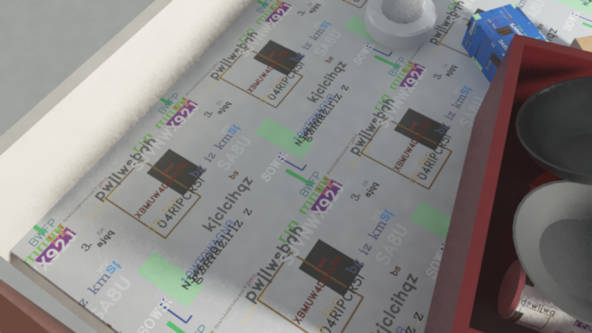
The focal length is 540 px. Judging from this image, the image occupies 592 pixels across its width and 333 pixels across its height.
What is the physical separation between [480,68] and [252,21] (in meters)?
0.374

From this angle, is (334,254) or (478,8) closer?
(334,254)

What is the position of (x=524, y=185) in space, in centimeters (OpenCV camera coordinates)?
(31.0, 2.6, 72.9)

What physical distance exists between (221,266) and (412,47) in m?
0.459

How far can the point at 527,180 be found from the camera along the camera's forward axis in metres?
0.733

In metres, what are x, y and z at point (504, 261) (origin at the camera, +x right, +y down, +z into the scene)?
(0.261, 0.119, 0.673)

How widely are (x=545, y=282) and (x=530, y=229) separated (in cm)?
5.9

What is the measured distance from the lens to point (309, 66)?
844 millimetres

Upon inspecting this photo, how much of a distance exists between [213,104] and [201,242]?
224mm

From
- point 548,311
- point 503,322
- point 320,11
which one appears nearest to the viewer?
point 548,311

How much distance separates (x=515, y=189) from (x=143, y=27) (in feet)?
1.765

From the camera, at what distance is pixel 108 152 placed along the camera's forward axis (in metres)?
0.763

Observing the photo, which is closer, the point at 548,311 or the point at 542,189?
the point at 548,311

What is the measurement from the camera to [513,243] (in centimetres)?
68.6

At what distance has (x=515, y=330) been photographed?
0.630 m

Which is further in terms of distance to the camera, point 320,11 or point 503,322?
point 320,11

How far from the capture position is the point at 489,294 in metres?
0.652

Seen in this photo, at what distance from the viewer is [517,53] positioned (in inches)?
24.79

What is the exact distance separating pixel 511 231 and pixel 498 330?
0.132 m

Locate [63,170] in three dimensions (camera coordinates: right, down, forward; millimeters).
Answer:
(-303, 6, 701)

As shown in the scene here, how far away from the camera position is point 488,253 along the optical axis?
2.227 ft

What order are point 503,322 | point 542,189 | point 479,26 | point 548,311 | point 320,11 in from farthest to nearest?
1. point 320,11
2. point 479,26
3. point 503,322
4. point 542,189
5. point 548,311

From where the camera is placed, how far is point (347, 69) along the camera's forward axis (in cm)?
84.1
